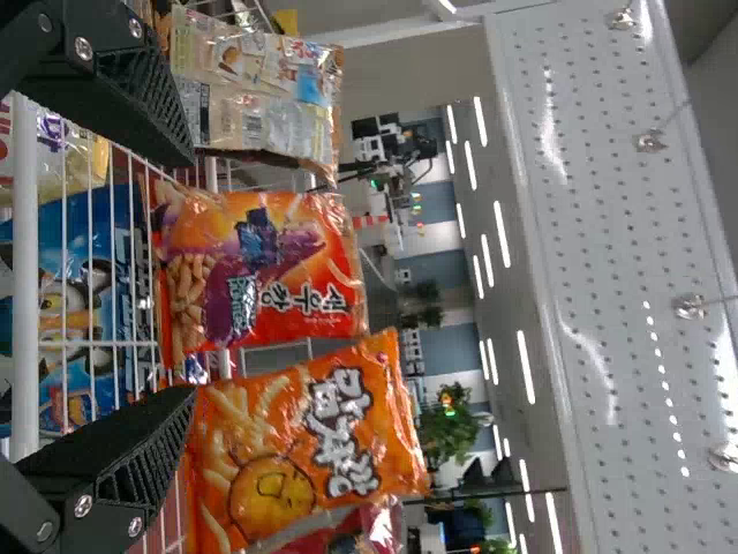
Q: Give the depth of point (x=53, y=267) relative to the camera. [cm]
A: 43.0
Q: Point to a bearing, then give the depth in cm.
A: Bearing not found
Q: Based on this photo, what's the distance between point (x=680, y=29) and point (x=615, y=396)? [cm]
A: 215.6
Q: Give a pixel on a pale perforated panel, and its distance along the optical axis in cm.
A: (x=623, y=266), 45.7cm
